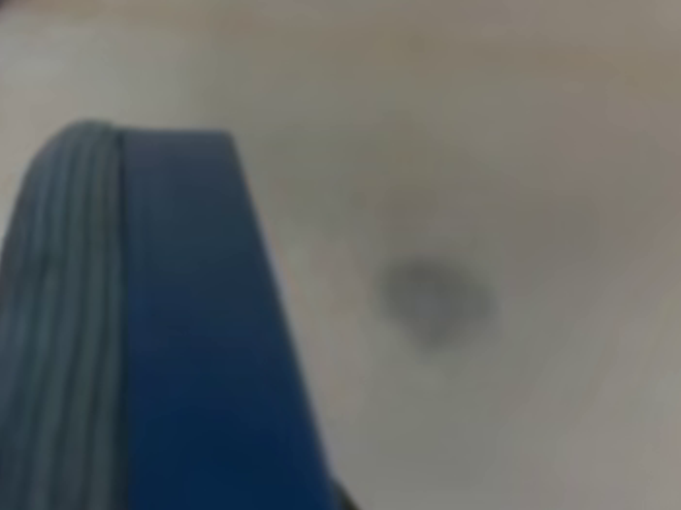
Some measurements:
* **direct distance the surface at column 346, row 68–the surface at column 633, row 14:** 6cm
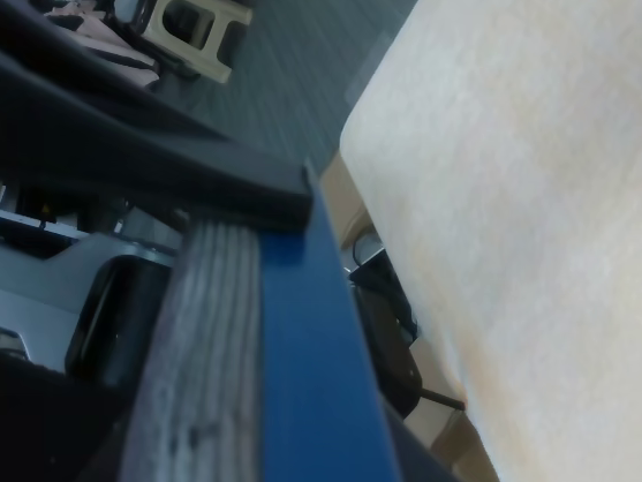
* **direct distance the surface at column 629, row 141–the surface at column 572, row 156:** 4cm
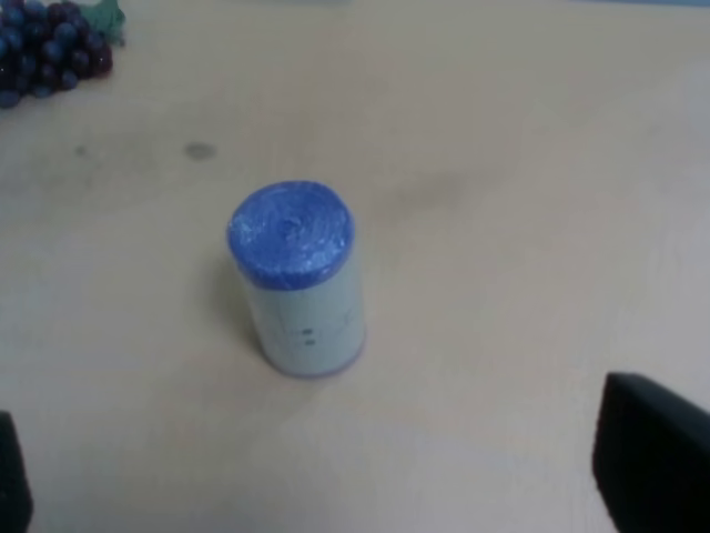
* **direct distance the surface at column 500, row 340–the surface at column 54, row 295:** 29cm
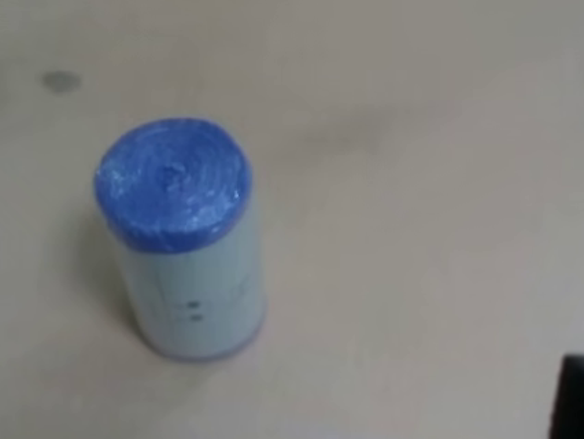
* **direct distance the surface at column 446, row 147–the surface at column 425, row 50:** 8cm
